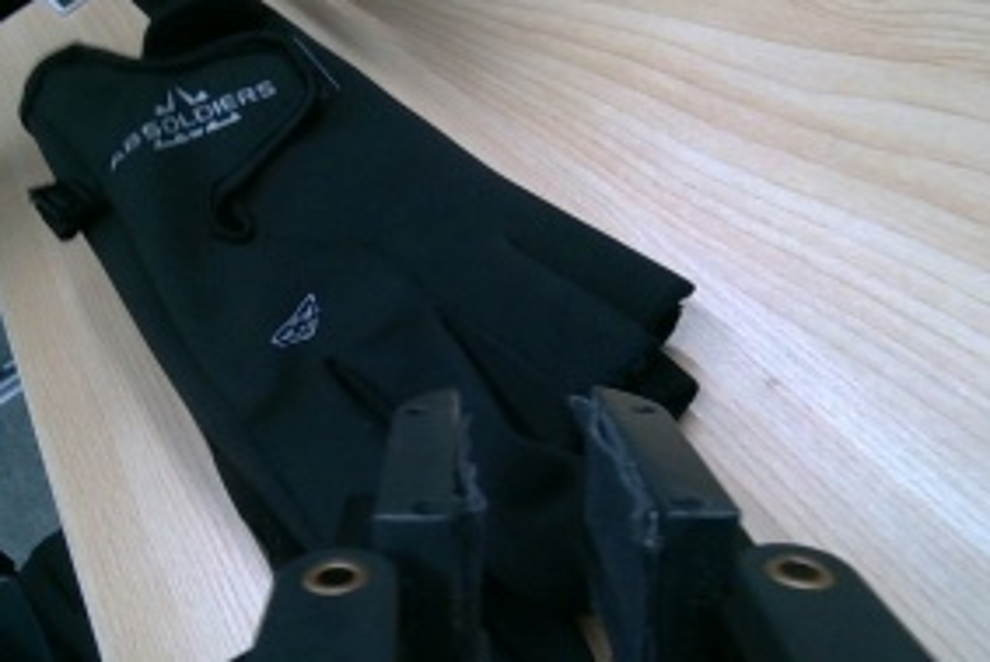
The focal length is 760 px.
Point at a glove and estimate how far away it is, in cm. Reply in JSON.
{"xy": [344, 278], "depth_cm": 19.5}
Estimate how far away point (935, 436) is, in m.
0.147
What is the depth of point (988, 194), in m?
0.172
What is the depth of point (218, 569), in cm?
18.1
